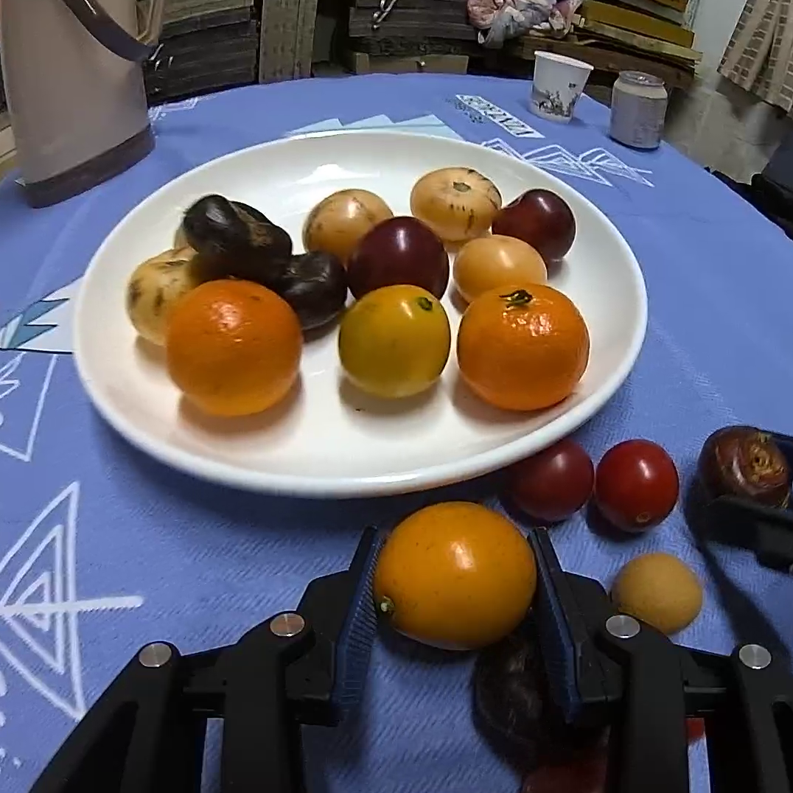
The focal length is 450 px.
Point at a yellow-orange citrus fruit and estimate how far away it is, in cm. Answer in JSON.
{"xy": [455, 576], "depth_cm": 9.2}
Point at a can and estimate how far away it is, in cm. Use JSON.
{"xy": [637, 108], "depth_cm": 39.0}
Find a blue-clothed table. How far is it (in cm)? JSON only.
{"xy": [713, 307], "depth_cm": 24.4}
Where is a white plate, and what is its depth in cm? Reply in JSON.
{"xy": [337, 447], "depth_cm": 14.5}
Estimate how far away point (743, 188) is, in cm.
102.5
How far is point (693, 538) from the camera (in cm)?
14.9
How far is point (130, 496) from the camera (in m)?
0.129
